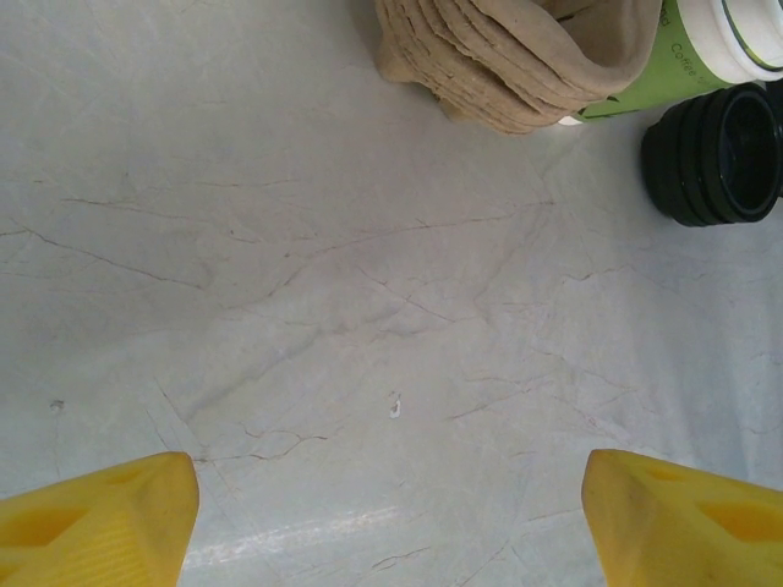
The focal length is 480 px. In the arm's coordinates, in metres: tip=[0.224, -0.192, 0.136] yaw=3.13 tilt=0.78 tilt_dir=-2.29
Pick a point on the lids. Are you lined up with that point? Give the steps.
Lids: at (716, 153)
Spot straight below the gripper: (229, 411)
Offset right in the picture ≈ 0.271 m
Offset up in the picture ≈ 0.141 m
Picture right, in the arm's axes = (cos(yaw), sin(yaw)) = (cos(3.13), sin(3.13)) = (-1.000, 0.012)
Picture up, in the arm's axes = (-sin(yaw), cos(yaw)) = (-0.012, -1.000)
Move = offset right × picture right + offset up × picture up = 0.271 × (-1.000, 0.012) + 0.141 × (-0.012, -1.000) = (-0.273, -0.138) m
Target = tip + move = (0.224, -0.192) + (-0.273, -0.138) = (-0.049, -0.330) m
Length of the move = √((-0.273)² + (-0.138)²) = 0.306 m
Lined up (within 0.02 m)? 0.306 ≥ 0.02, so no
